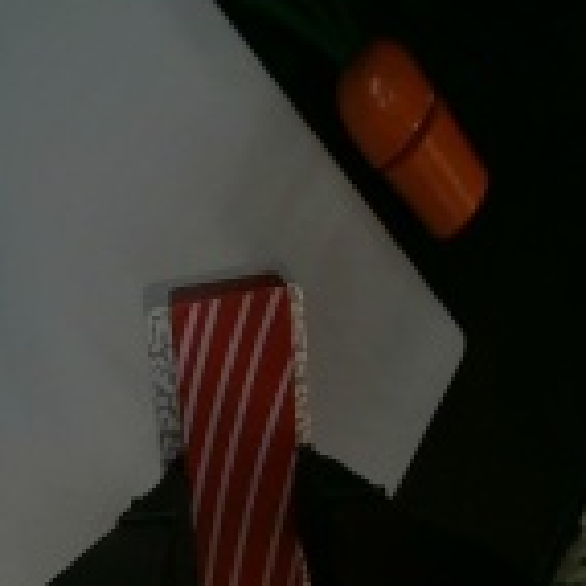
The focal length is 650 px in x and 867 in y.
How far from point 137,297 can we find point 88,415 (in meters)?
0.043

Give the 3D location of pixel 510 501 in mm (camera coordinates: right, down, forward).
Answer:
(120, 88, 362)

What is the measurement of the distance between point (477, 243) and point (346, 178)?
8.3cm

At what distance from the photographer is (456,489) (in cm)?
34.6

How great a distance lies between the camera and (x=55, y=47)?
26.2 centimetres

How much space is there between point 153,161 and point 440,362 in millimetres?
165

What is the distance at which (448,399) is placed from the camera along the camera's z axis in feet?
1.131

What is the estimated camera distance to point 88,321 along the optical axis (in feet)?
0.866

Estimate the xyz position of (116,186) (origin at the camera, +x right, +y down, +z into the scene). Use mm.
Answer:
(-75, -34, 271)

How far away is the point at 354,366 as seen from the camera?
0.319 meters

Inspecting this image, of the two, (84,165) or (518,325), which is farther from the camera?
(518,325)

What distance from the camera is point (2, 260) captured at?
0.821ft

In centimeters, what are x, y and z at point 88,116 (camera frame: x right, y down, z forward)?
(-8.5, -5.5, 26.7)

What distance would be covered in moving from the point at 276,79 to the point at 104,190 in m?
0.089

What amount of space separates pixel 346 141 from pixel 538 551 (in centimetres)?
20.7

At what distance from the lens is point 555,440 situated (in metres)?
0.377

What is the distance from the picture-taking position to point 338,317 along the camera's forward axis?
12.41 inches

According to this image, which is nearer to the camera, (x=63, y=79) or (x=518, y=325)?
(x=63, y=79)

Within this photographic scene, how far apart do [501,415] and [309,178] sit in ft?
0.489

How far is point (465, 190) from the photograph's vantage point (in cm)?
31.5
